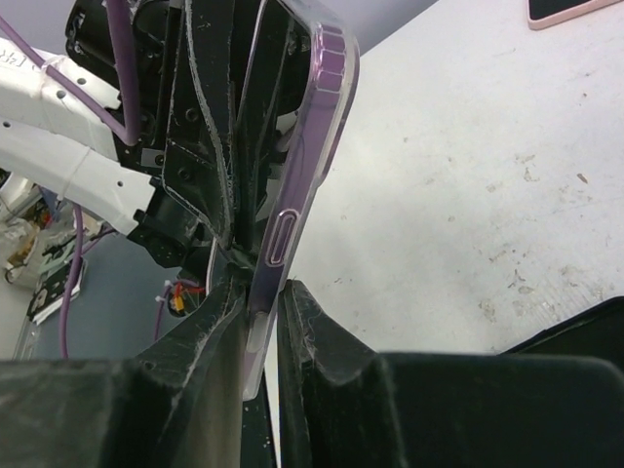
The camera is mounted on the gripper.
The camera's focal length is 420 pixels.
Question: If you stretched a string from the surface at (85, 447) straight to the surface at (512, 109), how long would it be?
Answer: 50.6 cm

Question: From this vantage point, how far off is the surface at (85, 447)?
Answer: 2.8 cm

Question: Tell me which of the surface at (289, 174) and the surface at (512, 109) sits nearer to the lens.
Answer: the surface at (289, 174)

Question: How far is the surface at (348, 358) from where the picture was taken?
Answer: 7.8 cm

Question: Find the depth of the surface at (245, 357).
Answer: 12.4 cm

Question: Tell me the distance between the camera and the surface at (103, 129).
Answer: 32.3 cm

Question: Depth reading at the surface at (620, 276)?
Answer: 32.6 cm

